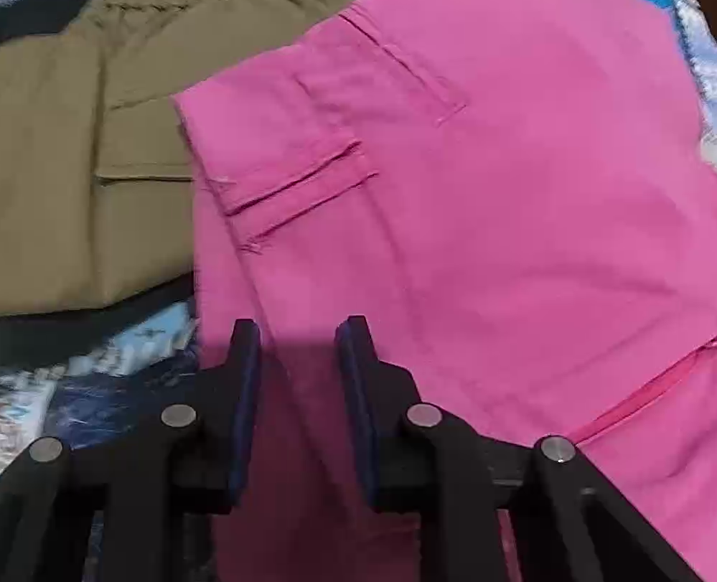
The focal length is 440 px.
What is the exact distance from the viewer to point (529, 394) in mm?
100

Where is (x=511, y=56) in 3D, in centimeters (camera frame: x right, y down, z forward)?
(5.7, -8.0, 13.4)

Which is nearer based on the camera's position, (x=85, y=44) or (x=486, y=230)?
(x=486, y=230)

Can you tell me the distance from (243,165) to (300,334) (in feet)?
0.196

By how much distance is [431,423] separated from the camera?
79mm

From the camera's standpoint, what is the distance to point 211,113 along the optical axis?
0.143 meters

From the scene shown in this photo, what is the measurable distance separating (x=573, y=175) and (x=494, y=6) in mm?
83

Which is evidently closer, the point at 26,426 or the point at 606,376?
the point at 606,376

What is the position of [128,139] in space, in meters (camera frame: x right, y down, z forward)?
(-0.102, -0.066, 0.169)

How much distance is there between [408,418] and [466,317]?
36mm

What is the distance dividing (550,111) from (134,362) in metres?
0.192

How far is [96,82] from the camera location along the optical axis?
0.173m

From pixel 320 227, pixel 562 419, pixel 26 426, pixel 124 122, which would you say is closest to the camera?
pixel 562 419

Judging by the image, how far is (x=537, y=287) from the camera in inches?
4.26

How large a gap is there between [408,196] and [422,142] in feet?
0.065

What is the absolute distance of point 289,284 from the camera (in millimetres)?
113

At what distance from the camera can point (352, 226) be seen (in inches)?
4.62

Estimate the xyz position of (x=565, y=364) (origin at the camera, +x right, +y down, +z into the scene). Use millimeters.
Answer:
(52, 20, 102)

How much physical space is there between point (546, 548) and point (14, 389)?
0.206 meters

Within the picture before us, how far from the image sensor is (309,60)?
0.476 feet

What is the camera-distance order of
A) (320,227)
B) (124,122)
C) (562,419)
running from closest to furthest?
(562,419)
(320,227)
(124,122)

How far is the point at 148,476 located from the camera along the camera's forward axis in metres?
0.062

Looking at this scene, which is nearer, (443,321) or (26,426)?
(443,321)
